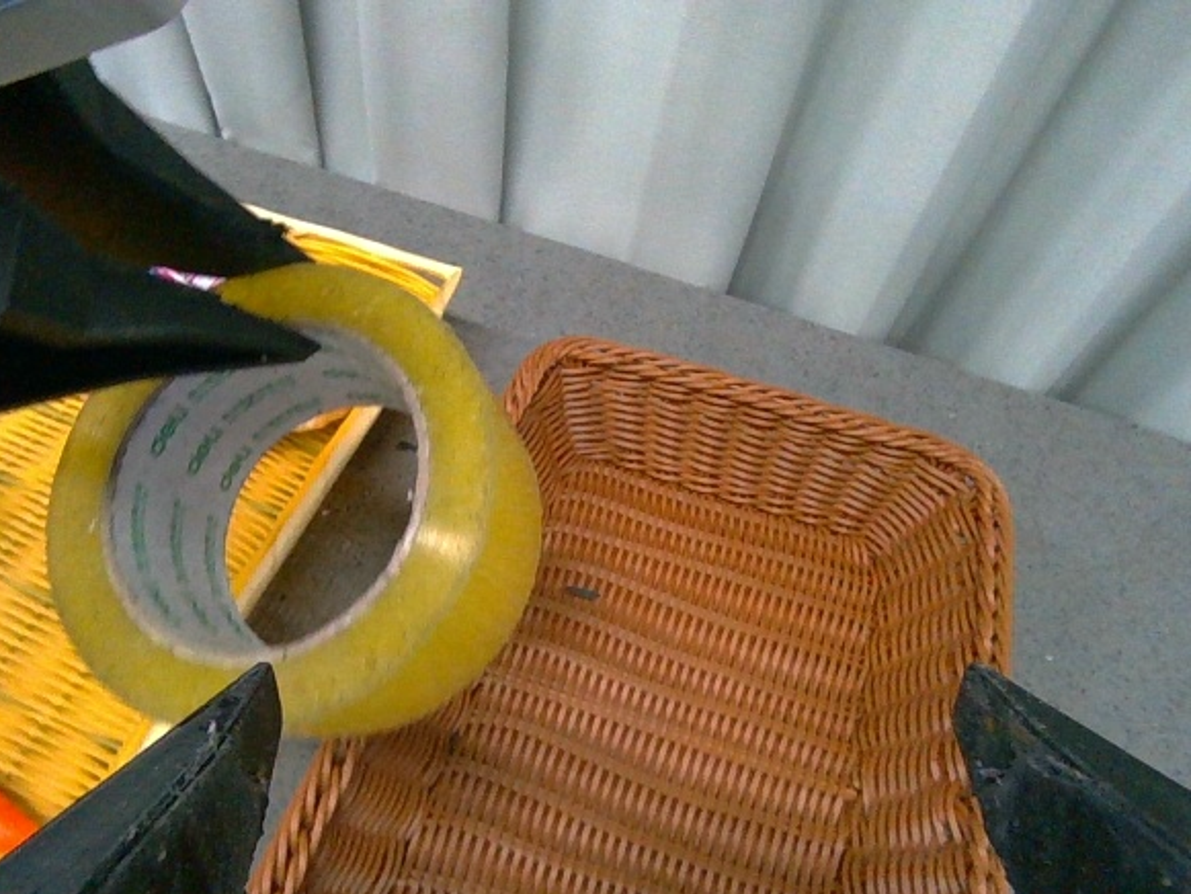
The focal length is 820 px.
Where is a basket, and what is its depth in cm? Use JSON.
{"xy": [702, 780], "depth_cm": 34.8}
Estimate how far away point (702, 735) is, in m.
0.360
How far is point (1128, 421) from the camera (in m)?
0.549
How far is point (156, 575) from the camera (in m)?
0.194
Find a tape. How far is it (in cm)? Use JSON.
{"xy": [158, 460], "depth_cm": 20.3}
